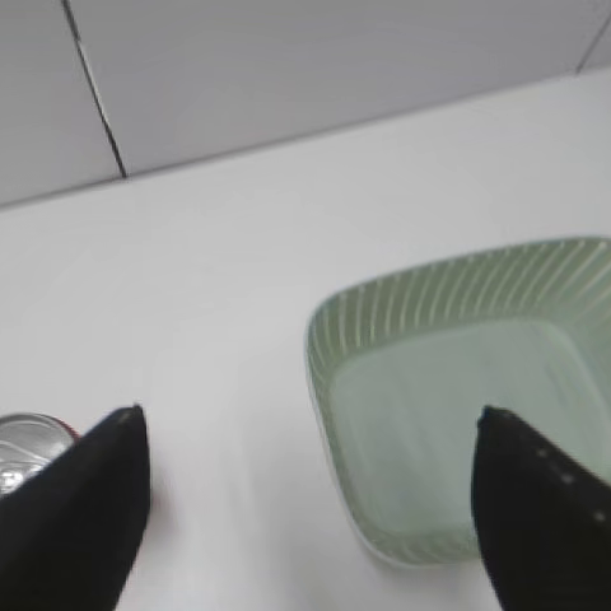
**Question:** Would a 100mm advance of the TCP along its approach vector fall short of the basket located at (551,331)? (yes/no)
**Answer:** yes

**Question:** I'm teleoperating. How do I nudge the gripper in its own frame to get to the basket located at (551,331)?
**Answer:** right 182mm, down 123mm, forward 314mm

